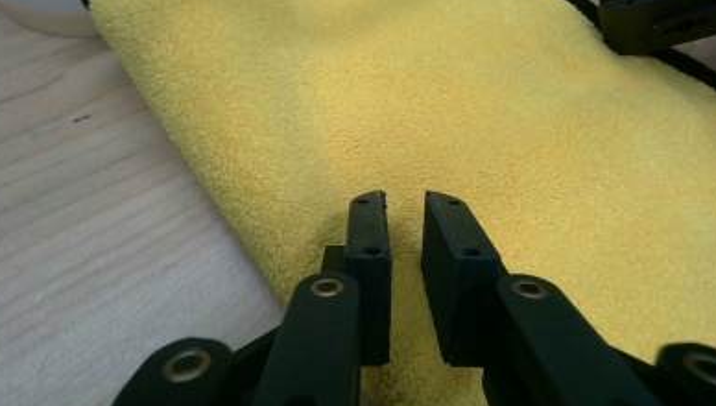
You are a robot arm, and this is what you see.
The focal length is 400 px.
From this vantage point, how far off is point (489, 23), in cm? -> about 16 cm
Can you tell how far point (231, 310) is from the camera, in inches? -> about 4 in
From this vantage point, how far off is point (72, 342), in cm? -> about 10 cm
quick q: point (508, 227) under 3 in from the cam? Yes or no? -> no
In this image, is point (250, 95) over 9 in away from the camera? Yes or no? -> no
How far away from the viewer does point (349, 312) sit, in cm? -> about 6 cm
